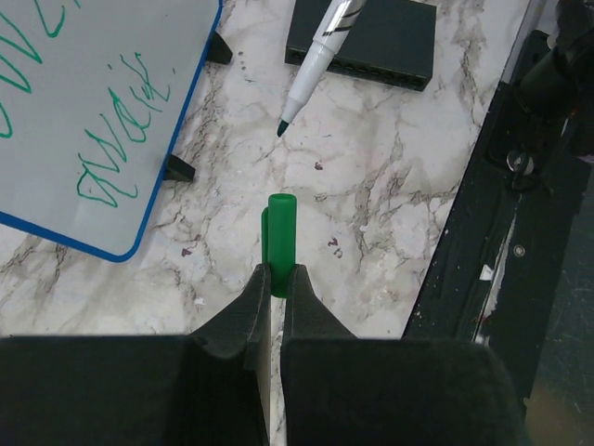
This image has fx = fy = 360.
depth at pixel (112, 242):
28.2 cm
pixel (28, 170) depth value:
21.7 cm
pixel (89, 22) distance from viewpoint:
24.5 cm
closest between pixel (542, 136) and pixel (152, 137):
Pixel (152, 137)
